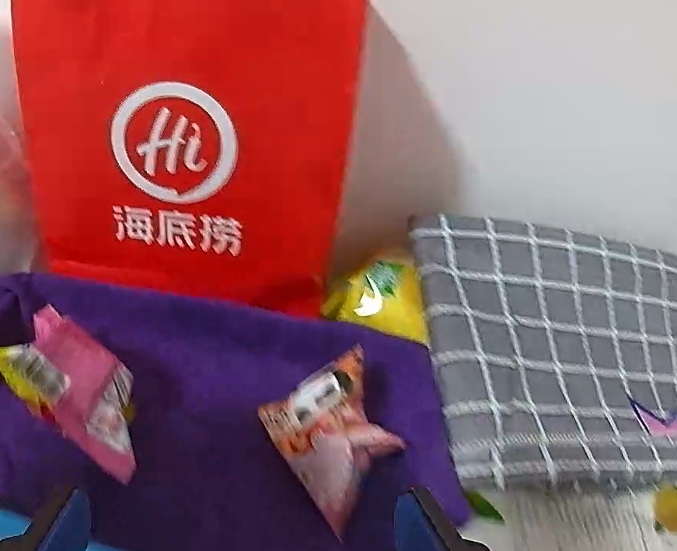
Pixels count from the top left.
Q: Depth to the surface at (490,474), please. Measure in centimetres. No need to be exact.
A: around 28 centimetres
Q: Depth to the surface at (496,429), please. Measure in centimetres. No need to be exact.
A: around 30 centimetres
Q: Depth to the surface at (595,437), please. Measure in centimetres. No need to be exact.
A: around 31 centimetres
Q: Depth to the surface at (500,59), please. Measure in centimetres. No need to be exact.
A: around 37 centimetres
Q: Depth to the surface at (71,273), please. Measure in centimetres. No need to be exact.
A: around 34 centimetres
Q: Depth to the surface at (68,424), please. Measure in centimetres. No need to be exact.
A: around 22 centimetres
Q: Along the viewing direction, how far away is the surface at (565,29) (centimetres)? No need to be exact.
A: around 35 centimetres
